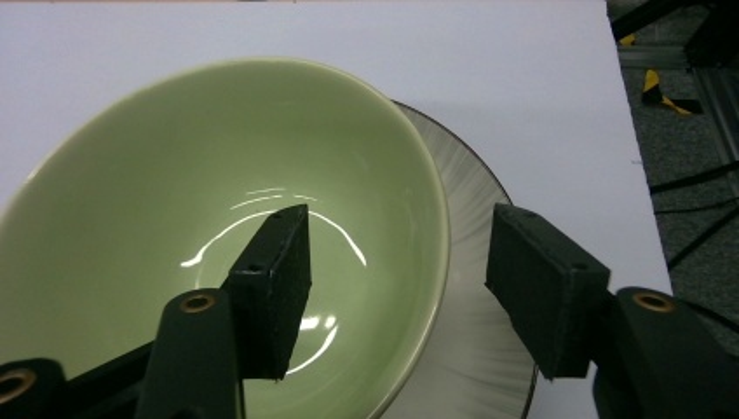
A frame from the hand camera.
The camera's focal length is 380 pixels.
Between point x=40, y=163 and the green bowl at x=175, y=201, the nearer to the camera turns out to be point x=40, y=163.
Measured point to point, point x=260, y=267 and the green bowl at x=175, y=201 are 9.0 cm apart.
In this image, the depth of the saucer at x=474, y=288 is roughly 13.6 cm.
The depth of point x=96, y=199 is 12.2 cm.
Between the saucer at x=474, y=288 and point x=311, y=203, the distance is 7.2 cm.
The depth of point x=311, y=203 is 15.5 cm.
